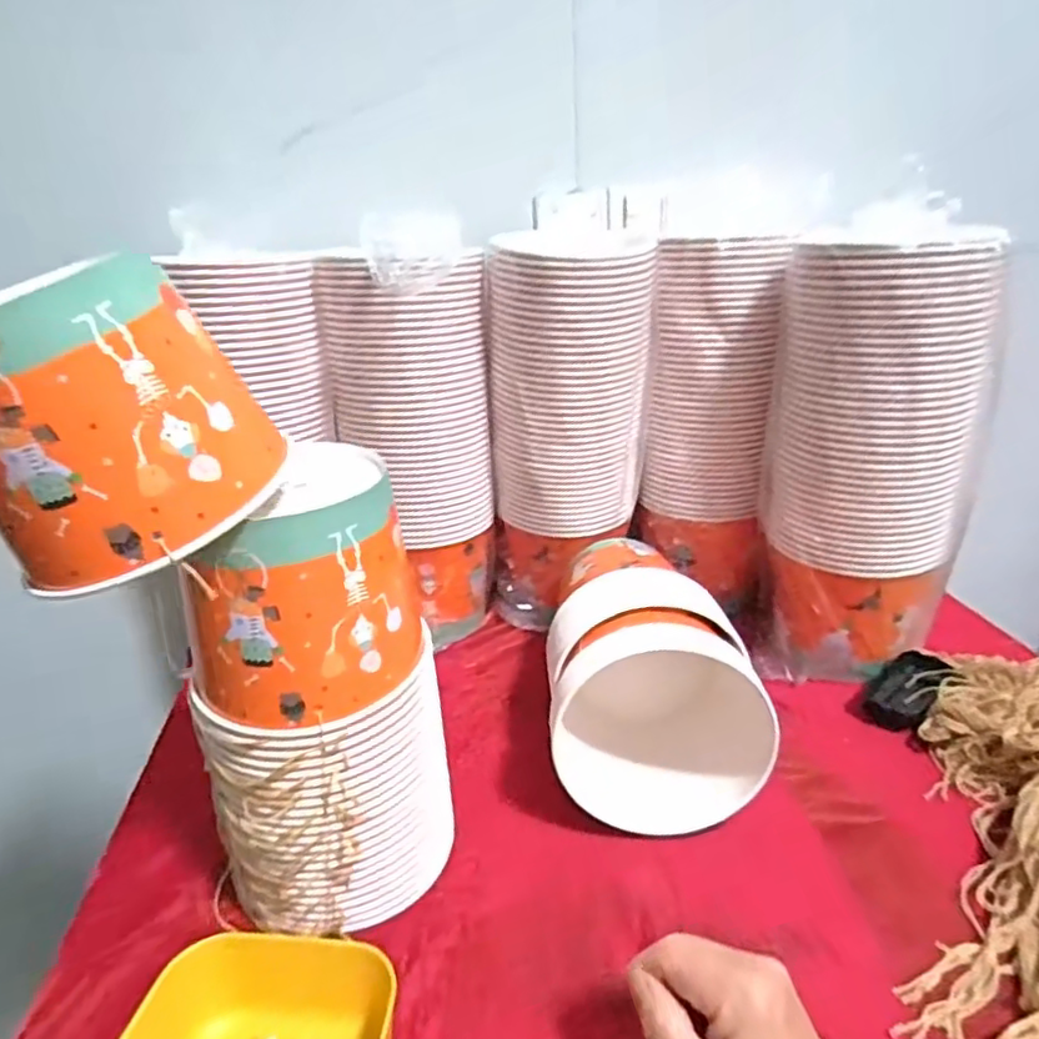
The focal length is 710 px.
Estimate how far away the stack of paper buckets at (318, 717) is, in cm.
49.2
